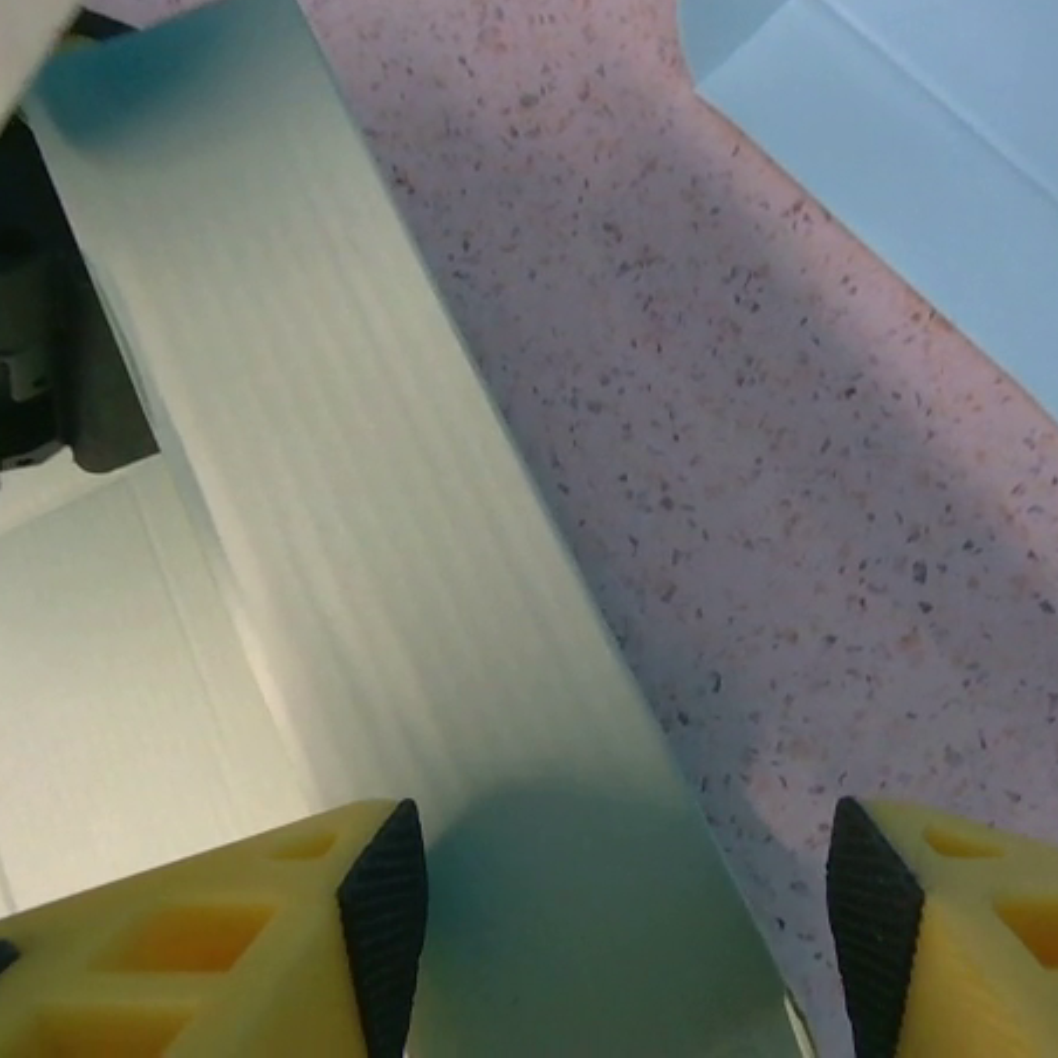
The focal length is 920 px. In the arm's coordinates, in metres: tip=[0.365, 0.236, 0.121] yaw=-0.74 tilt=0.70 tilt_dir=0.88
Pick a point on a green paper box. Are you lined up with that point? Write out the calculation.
Green paper box: at (307, 497)
Going straight down, the gripper lands at: (631, 837)
Gap right in the image ≈ -0.039 m
Gap up in the image ≈ 0.039 m
Image right, in the arm's axes = (cos(yaw), sin(yaw)) = (cos(-0.74), sin(-0.74)) = (0.738, -0.674)
Image up, in the arm's axes = (-sin(yaw), cos(yaw)) = (0.674, 0.738)
Move = gap right × image right + gap up × image up = -0.039 × (0.738, -0.674) + 0.039 × (0.674, 0.738) = (-0.002, 0.055) m
New position = tip + move = (0.365, 0.236) + (-0.002, 0.055) = (0.363, 0.291) m
Length of the move = √((-0.002)² + 0.055²) = 0.055 m
Lined up (within 0.02 m)? 0.055 ≥ 0.02, so no
